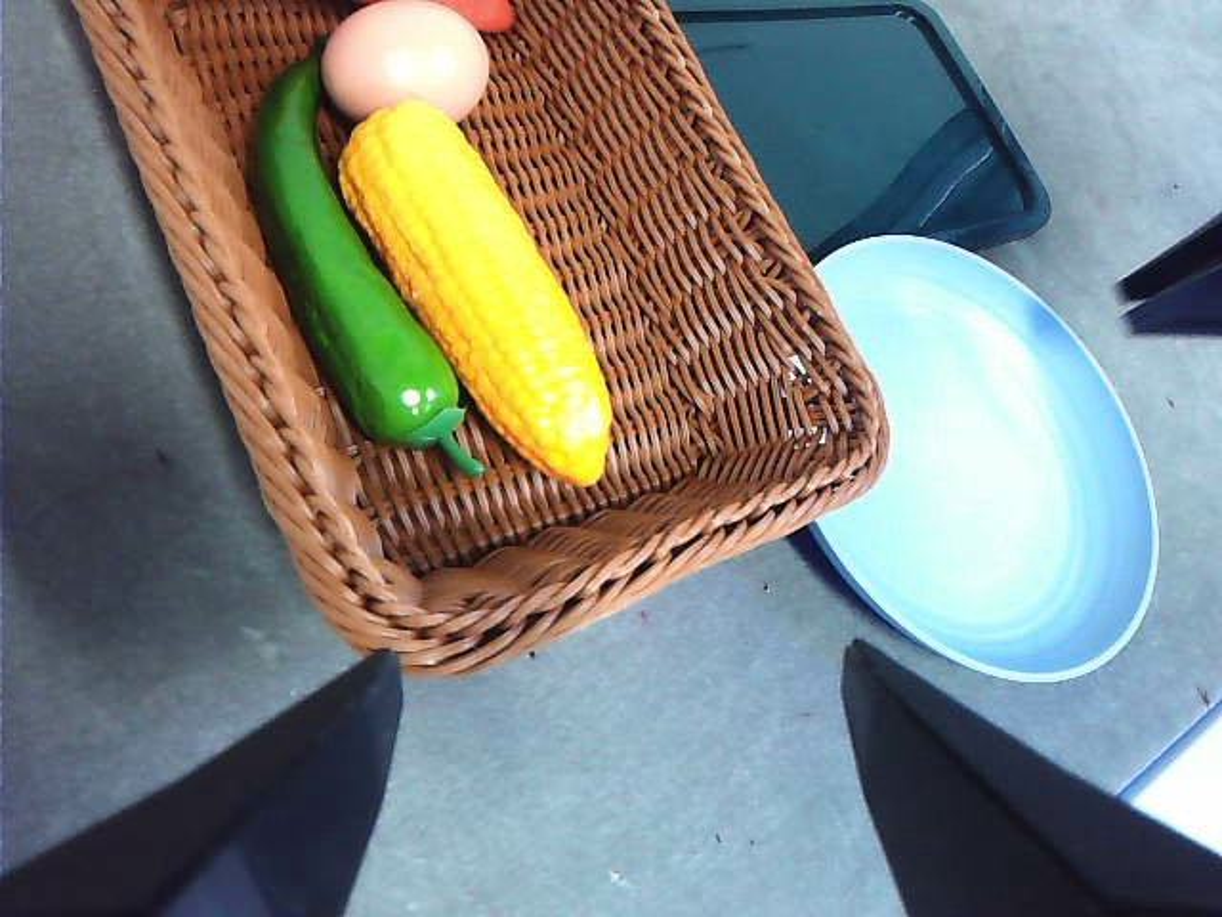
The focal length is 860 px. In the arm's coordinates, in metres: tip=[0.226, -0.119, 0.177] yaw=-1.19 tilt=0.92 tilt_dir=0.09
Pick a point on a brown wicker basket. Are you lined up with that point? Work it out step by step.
Brown wicker basket: at (764, 287)
Spot straight below the gripper: (434, 815)
Error right in the picture ≈ 0.090 m
Error up in the picture ≈ 0.177 m
Picture right, in the arm's axes = (cos(yaw), sin(yaw)) = (cos(-1.19), sin(-1.19)) = (0.372, -0.928)
Picture up, in the arm's axes = (-sin(yaw), cos(yaw)) = (0.928, 0.372)
Move = error right × picture right + error up × picture up = 0.090 × (0.372, -0.928) + 0.177 × (0.928, 0.372) = (0.198, -0.018) m
Goal = tip + move = (0.226, -0.119) + (0.198, -0.018) = (0.424, -0.137) m
Length of the move = √(0.198² + (-0.018)²) = 0.199 m
Lined up (within 0.02 m)? 0.199 ≥ 0.02, so no
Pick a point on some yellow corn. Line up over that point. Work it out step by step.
Yellow corn: at (480, 287)
Spot straight below the gripper: (434, 815)
Error right in the picture ≈ -0.013 m (measured in the arm's xy plane; from this camera angle, the point appears right of the landing spot)
Error up in the picture ≈ 0.144 m
Picture right, in the arm's axes = (cos(yaw), sin(yaw)) = (cos(-1.19), sin(-1.19)) = (0.372, -0.928)
Picture up, in the arm's axes = (-sin(yaw), cos(yaw)) = (0.928, 0.372)
Move = error right × picture right + error up × picture up = -0.013 × (0.372, -0.928) + 0.144 × (0.928, 0.372) = (0.129, 0.066) m
Goal = tip + move = (0.226, -0.119) + (0.129, 0.066) = (0.355, -0.053) m
Length of the move = √(0.129² + 0.066²) = 0.145 m
Lined up before the move (within 0.02 m)? 0.145 ≥ 0.02, so no
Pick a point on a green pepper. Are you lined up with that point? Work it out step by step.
Green pepper: at (346, 287)
Spot straight below the gripper: (434, 815)
Error right in the picture ≈ -0.052 m
Error up in the picture ≈ 0.144 m
Picture right, in the arm's axes = (cos(yaw), sin(yaw)) = (cos(-1.19), sin(-1.19)) = (0.372, -0.928)
Picture up, in the arm's axes = (-sin(yaw), cos(yaw)) = (0.928, 0.372)
Move = error right × picture right + error up × picture up = -0.052 × (0.372, -0.928) + 0.144 × (0.928, 0.372) = (0.114, 0.102) m
Goal = tip + move = (0.226, -0.119) + (0.114, 0.102) = (0.340, -0.017) m
Length of the move = √(0.114² + 0.102²) = 0.153 m
Lined up (within 0.02 m)? 0.153 ≥ 0.02, so no
